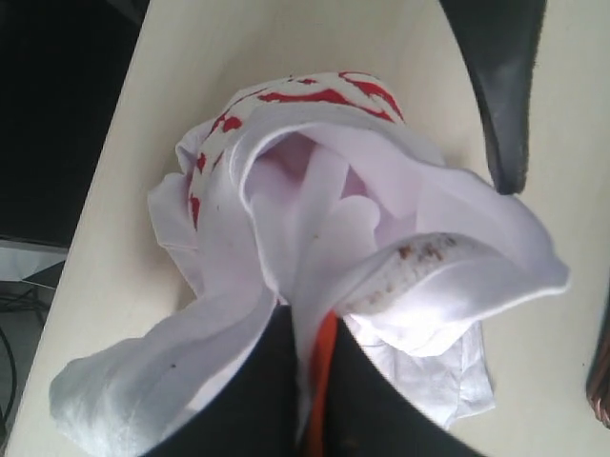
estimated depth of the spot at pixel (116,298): 0.342 meters
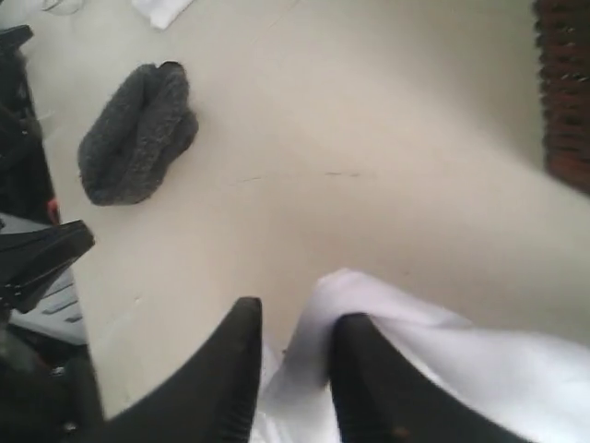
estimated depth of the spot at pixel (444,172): 0.445 meters
